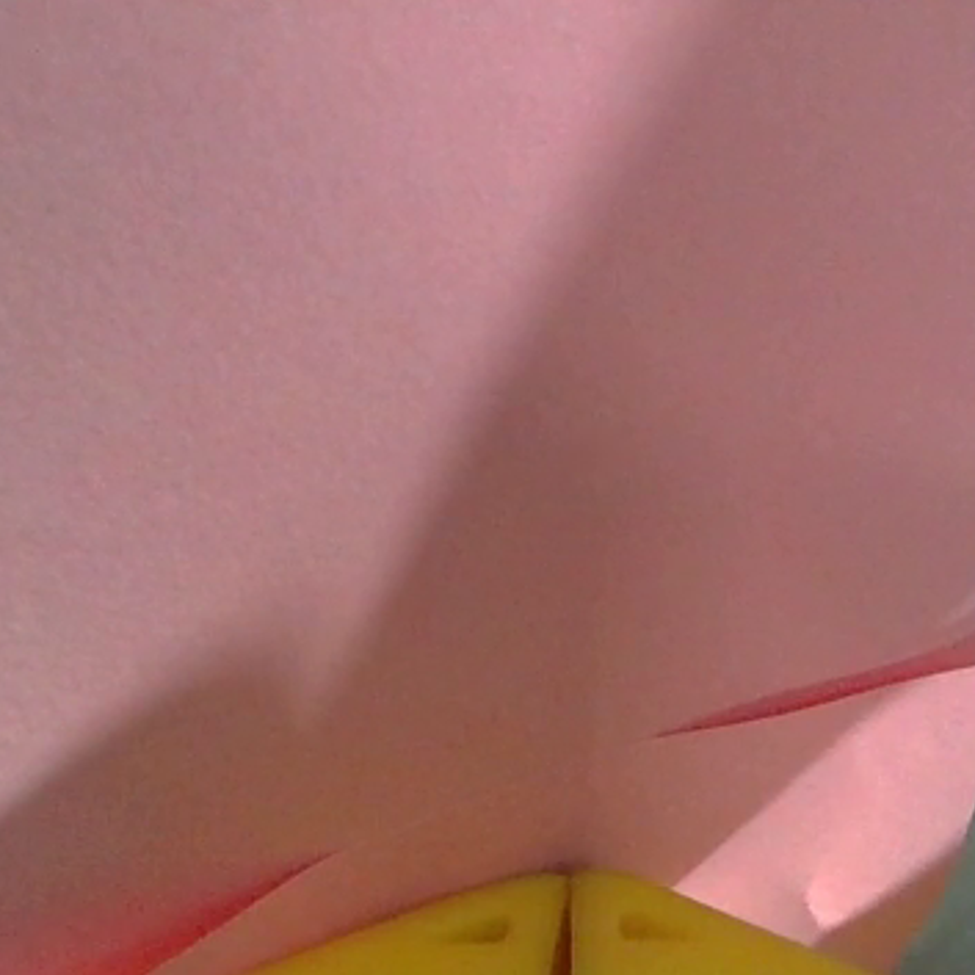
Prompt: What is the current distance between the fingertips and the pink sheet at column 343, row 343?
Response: 5.7 centimetres

